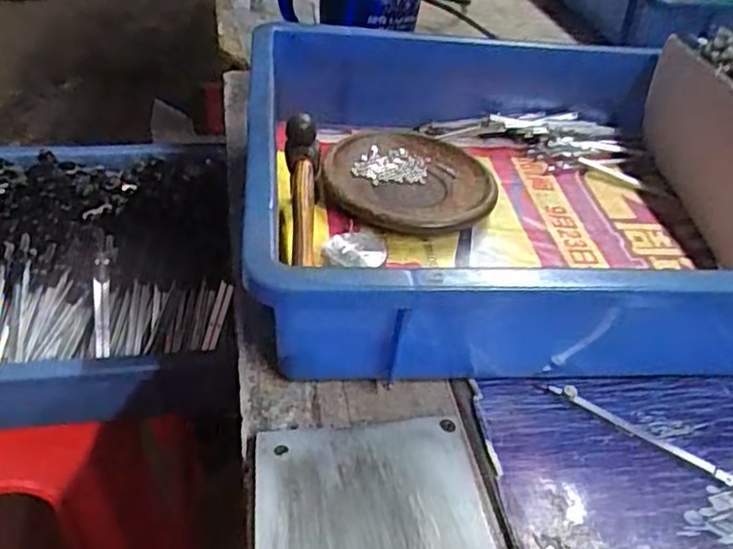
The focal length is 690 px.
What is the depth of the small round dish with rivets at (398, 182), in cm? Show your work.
Edges: (323, 155), (494, 207)
Actual size ≈ 12.0 cm
Size in the image = sqrt((494 - 323)^2 + (207 - 155)^2) = 179 px
Distance from the camera = focal length * actual size / size in the image = 690 * 12.0 / 179 = 46.3 cm
